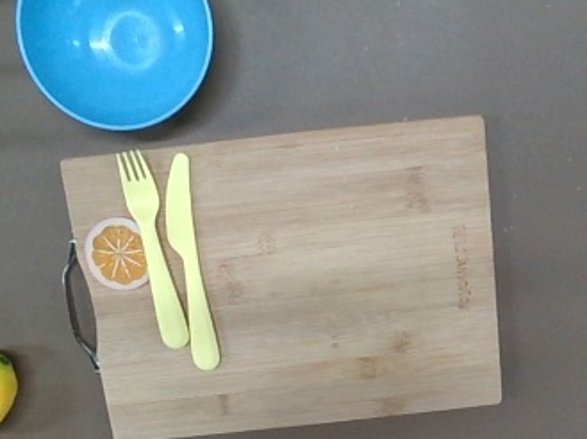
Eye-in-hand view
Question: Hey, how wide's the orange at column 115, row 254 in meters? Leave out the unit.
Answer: 0.047

